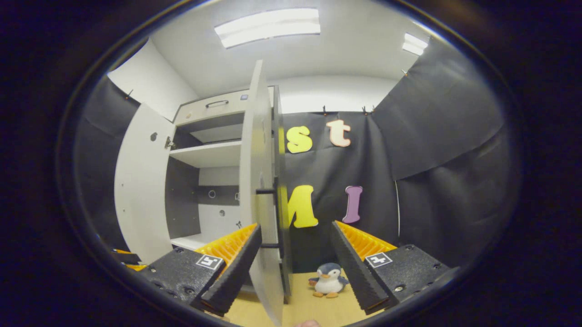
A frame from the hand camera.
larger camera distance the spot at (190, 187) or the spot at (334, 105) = spot at (334, 105)
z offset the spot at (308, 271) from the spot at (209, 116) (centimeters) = 25
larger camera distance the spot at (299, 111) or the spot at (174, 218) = spot at (299, 111)
